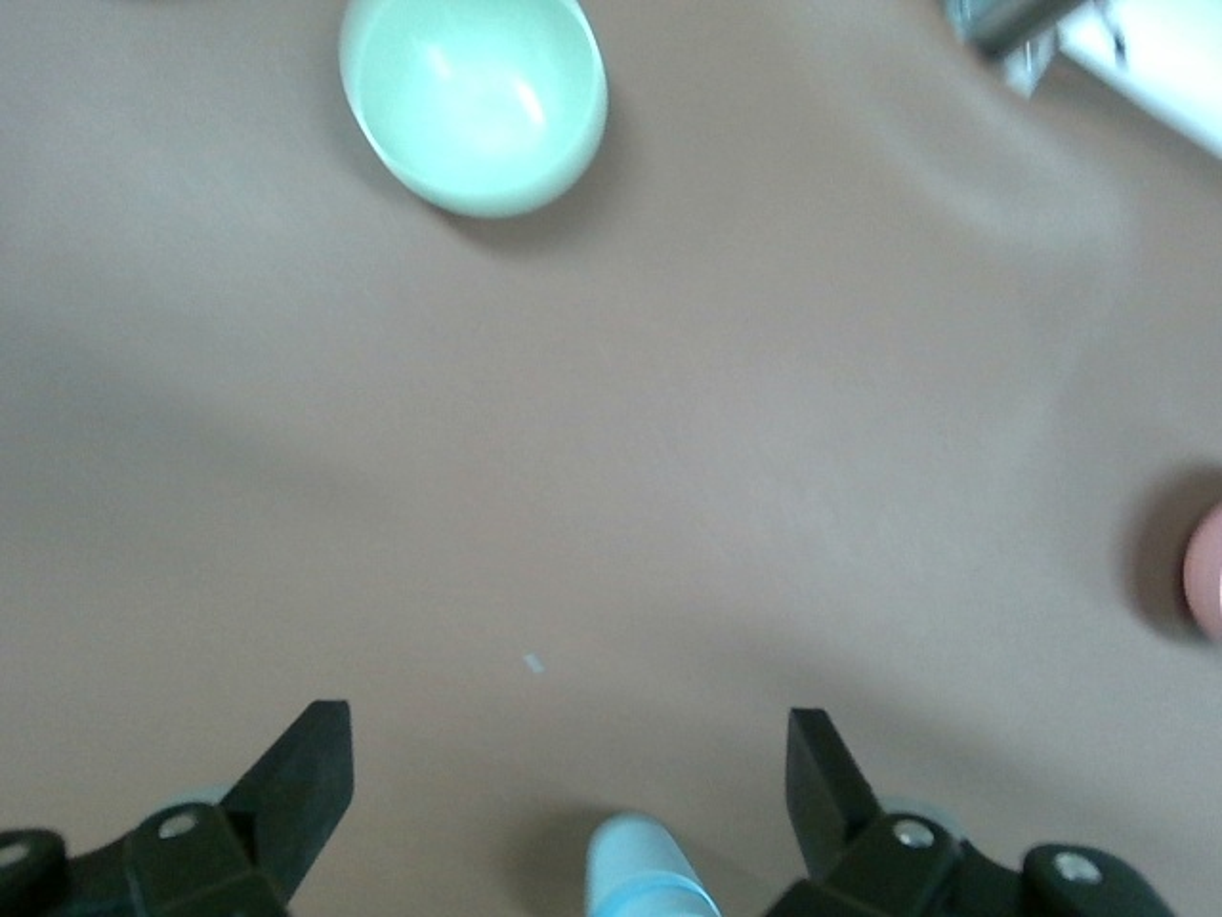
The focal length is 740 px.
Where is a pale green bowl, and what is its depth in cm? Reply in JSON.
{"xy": [478, 96], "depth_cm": 43.5}
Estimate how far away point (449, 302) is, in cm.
45.1
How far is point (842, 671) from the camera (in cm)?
50.5
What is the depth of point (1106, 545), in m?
0.526
